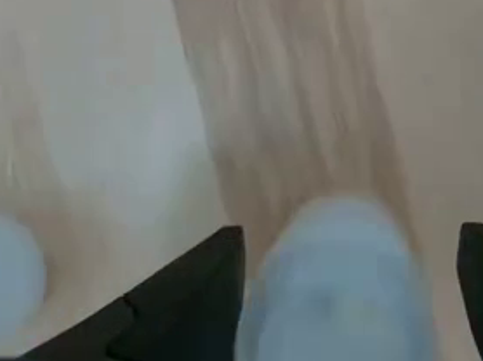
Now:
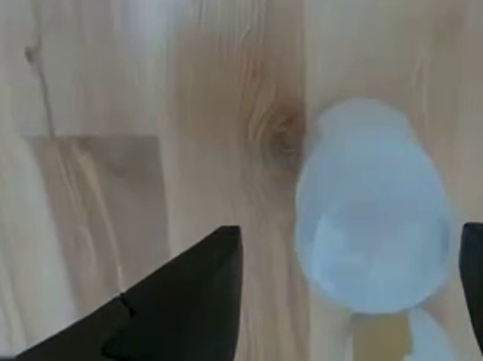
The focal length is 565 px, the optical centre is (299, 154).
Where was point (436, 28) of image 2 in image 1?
[18, 117]
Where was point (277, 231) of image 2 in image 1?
out of view
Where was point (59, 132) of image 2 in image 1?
out of view
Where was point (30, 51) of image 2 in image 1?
out of view
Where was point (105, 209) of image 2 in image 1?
out of view
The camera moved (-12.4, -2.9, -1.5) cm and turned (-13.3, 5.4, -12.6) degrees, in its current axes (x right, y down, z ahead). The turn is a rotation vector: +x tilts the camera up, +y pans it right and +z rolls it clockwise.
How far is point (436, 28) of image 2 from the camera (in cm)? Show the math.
In image 1: (18, 117)
Lens distortion: small
Without the rotation = (18, 117) rotated by (13.3, -5.4, 12.6) degrees = (-39, -100)
Shift in x = -39 − 436 = -475 px
Pixels from centre = -39 − 299 = -338 px
Depth = (focal length × move right − pixels from centre × move ahead) / shift = (565 × (-12.4) − (-338) × (-1.5)) / (-475) = (-7006 − 507) / (-475) = -7513 / (-475) = 15.8 cm
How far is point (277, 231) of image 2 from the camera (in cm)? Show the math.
In image 1: out of view, so can't triangulate
Depth by eye ≈ 17.6 cm
